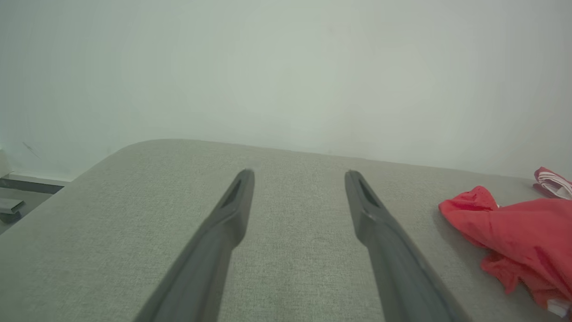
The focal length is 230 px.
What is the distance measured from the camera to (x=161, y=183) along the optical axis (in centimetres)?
33.0

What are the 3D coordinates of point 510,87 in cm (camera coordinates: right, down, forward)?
(61.8, -20.3, 58.5)

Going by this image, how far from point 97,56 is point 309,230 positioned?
67.9 cm

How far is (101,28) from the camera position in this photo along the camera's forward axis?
53.9cm

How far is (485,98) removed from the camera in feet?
1.961

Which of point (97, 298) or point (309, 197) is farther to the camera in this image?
point (309, 197)

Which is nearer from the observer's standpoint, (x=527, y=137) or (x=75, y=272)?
(x=75, y=272)

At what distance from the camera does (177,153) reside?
42.2cm

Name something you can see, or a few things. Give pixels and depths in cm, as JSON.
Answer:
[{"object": "garment", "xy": [529, 231], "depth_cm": 20.6}]

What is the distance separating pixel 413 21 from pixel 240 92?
1.482 feet

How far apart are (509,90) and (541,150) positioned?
0.865ft

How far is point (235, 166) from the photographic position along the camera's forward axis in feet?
1.255

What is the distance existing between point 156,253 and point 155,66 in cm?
52.0

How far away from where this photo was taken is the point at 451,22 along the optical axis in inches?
20.64

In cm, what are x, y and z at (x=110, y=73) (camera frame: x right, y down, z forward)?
(-45.1, -22.6, 58.2)

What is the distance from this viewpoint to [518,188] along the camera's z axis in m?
0.429

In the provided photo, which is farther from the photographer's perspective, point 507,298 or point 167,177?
point 167,177

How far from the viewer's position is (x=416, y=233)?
278 millimetres
